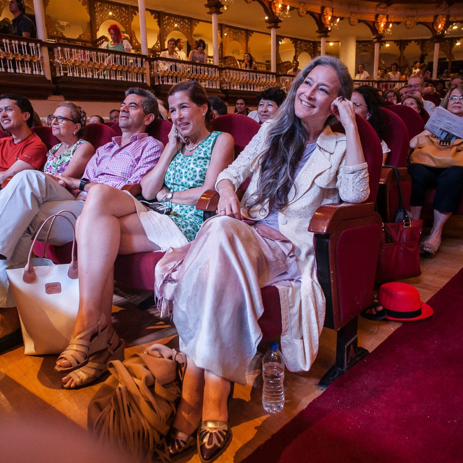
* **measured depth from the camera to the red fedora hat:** 9 feet
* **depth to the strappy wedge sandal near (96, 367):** 8 feet
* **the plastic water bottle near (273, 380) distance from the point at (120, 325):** 3 feet
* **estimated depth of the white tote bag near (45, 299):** 8 feet
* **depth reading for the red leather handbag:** 9 feet
